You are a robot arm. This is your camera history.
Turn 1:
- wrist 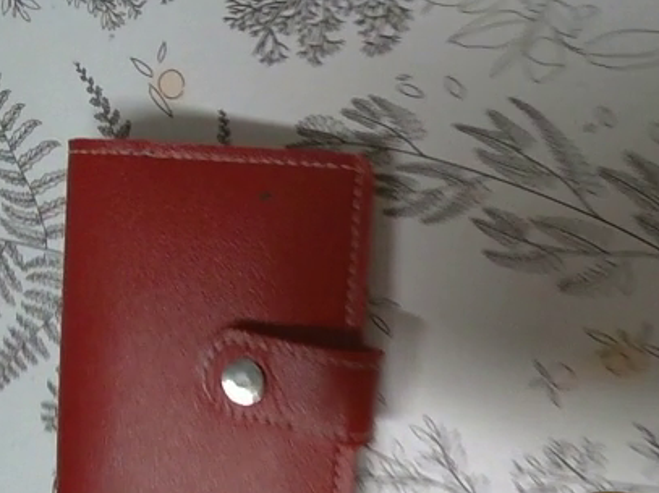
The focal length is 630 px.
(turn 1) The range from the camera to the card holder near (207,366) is 144 mm.
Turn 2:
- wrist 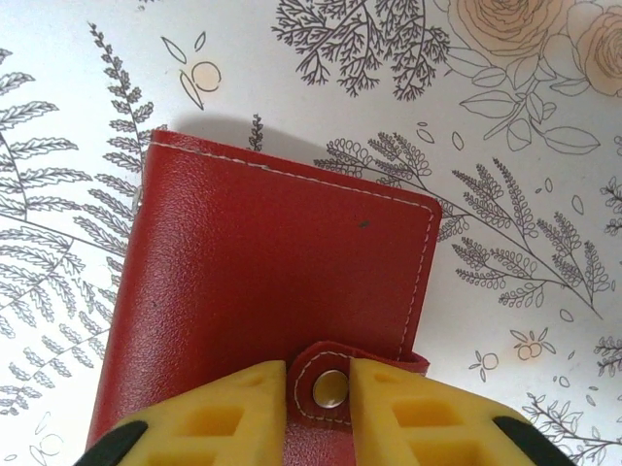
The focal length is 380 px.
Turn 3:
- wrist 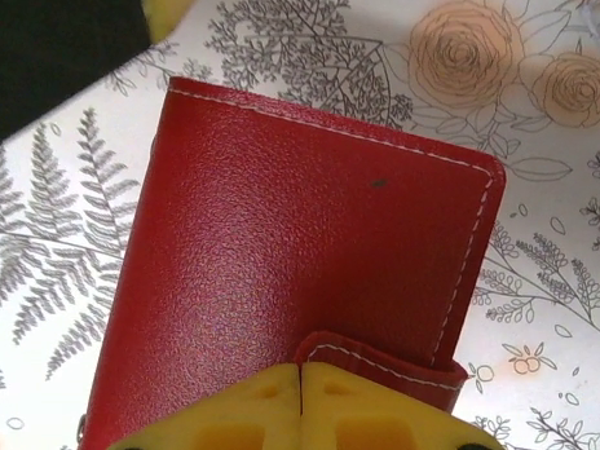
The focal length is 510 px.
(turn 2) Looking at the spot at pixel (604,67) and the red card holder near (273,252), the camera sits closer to the red card holder near (273,252).
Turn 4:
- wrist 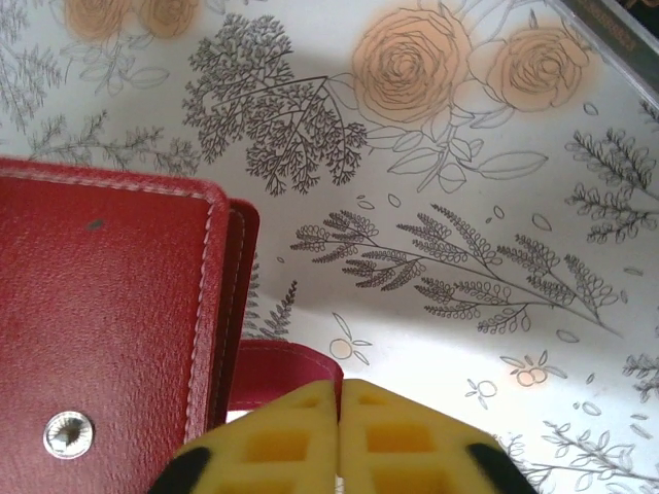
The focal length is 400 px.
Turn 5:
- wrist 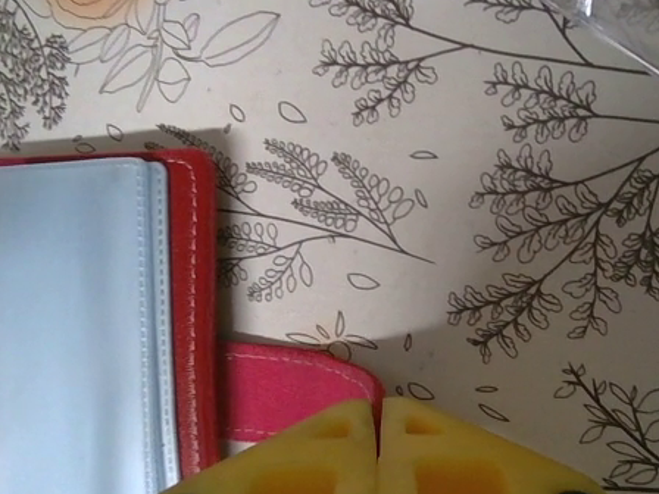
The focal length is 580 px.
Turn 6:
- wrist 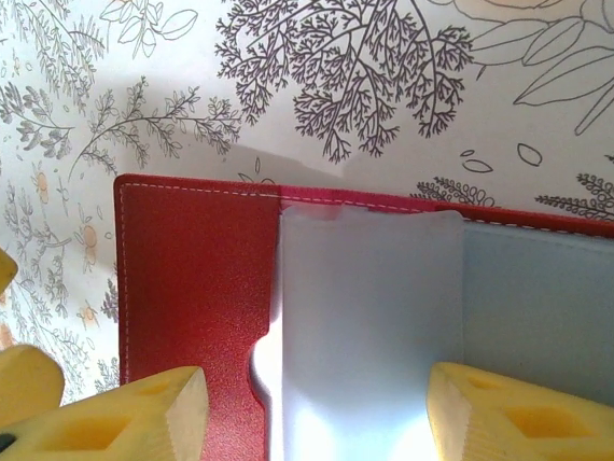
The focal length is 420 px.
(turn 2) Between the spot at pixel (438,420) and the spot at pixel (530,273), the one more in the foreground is the spot at pixel (438,420).
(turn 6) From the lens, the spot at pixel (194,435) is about 86 mm away.
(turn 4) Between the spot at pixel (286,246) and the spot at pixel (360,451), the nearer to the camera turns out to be the spot at pixel (360,451).
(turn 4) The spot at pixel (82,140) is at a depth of 186 mm.
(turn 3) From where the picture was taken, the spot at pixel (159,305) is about 113 mm away.
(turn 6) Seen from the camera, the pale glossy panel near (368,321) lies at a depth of 95 mm.
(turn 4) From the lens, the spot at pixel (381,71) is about 141 mm away.
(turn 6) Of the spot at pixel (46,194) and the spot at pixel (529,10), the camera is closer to the spot at pixel (529,10).
